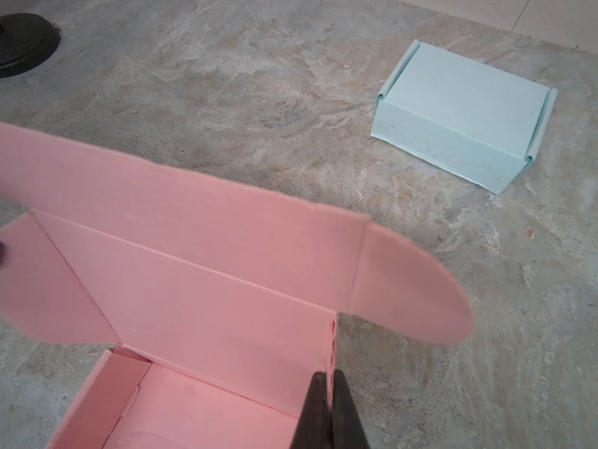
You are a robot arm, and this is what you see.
1. What's the camera's distance to the light blue box? Roughly is fine.
25 centimeters
2. Would you mind estimating how wide the light blue box is? Roughly is fine.
16 centimeters
